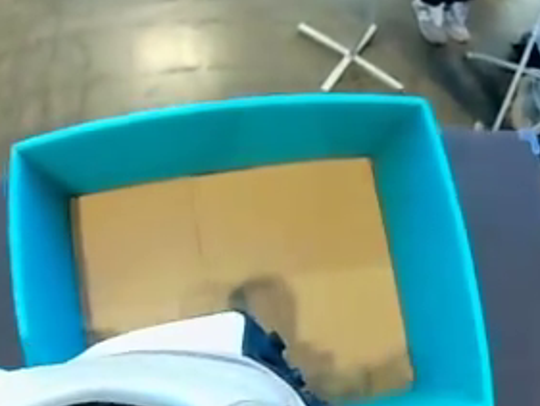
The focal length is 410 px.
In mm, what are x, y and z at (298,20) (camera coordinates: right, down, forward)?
(100, -769, 1565)

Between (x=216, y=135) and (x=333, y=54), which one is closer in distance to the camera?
(x=216, y=135)

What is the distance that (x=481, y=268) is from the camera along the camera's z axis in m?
0.479

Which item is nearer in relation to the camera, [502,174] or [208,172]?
[208,172]

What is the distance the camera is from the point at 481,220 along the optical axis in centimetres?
50.1

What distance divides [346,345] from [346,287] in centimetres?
6.4

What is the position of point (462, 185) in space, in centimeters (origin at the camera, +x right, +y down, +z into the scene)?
(25.9, -3.3, 51.2)

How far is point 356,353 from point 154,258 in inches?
9.53

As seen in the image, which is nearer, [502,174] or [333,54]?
[502,174]

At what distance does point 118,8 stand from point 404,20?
123.0 cm

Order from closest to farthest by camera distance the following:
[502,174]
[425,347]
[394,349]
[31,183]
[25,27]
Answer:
[31,183]
[425,347]
[394,349]
[502,174]
[25,27]

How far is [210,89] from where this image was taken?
4.552ft

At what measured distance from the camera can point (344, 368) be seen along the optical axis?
16.03 inches

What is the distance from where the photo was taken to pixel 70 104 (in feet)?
4.247

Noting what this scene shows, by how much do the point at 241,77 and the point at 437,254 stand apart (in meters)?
1.203

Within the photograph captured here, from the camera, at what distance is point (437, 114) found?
152.4cm

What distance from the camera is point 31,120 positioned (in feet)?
4.122

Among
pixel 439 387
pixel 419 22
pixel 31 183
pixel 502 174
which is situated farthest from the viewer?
pixel 419 22

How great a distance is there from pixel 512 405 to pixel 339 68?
1.301 m

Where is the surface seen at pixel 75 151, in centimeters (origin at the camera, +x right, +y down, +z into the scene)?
(-16.8, -5.3, 32.5)

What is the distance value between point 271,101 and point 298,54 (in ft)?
4.169

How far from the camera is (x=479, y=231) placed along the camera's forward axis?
496 millimetres

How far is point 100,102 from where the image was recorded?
4.309 feet
